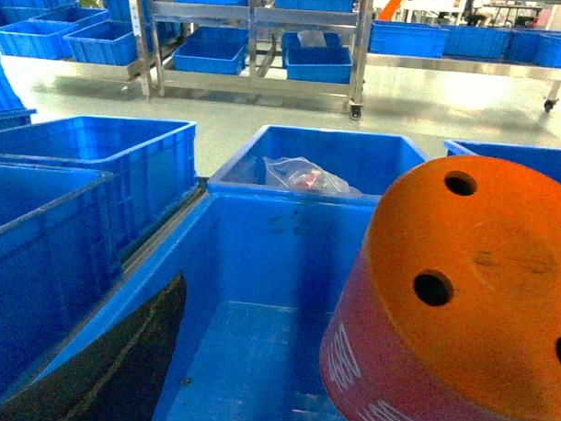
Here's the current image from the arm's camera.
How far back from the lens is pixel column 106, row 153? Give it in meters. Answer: 0.984 m
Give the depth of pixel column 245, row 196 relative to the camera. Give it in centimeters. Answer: 45.7 cm
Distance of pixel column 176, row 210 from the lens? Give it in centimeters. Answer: 83.7 cm
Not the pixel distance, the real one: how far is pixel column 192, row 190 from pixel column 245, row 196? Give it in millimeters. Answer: 500 mm
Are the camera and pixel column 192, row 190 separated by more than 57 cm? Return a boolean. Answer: True
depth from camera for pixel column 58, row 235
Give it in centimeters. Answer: 41.6 cm
